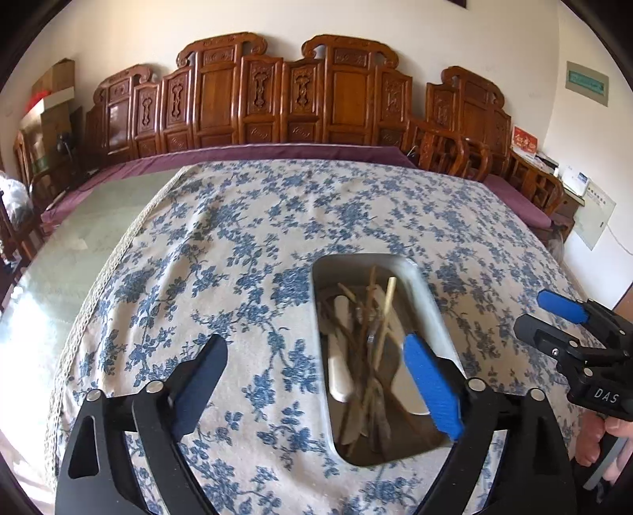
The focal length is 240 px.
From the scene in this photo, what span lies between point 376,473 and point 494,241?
487mm

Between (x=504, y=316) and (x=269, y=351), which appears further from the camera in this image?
(x=504, y=316)

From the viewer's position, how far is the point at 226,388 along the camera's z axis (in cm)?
20.3

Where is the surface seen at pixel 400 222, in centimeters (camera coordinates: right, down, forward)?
(15.8, -8.9, 42.9)

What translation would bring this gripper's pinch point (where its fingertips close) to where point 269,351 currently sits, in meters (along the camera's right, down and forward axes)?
(-0.048, 0.049, 0.105)

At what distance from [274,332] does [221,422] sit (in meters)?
0.112

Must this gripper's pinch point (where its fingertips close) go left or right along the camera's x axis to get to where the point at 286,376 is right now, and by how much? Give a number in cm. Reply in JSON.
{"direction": "left", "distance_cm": 2.8}

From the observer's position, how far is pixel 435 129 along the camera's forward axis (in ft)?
2.714

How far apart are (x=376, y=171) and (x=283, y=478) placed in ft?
2.171

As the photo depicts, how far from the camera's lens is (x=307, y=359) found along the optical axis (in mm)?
234

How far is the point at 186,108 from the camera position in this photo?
0.985 metres

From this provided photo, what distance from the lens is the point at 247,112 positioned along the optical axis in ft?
3.427

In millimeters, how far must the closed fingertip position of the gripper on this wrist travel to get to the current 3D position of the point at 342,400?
51

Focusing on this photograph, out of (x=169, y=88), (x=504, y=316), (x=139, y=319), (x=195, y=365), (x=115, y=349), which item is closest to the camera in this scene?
(x=195, y=365)

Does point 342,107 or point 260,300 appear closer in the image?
point 260,300

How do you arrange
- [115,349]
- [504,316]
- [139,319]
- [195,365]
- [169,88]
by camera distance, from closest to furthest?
1. [195,365]
2. [115,349]
3. [139,319]
4. [504,316]
5. [169,88]

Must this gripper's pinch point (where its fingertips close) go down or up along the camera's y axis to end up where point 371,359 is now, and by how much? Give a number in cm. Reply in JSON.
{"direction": "down", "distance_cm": 5.1}

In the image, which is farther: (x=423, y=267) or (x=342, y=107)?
(x=342, y=107)

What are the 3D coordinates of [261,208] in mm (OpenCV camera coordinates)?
(-101, -113, 430)

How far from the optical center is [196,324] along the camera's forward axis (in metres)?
0.250

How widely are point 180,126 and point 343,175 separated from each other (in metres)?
1.110

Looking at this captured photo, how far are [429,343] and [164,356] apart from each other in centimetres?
28.6

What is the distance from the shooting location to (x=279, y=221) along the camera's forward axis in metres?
0.403

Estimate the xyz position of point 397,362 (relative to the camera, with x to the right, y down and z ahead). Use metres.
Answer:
(0.081, 0.092, 0.220)

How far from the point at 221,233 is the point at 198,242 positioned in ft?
0.135

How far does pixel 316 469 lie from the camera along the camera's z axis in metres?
0.154

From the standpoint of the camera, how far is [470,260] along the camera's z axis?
36.4 centimetres
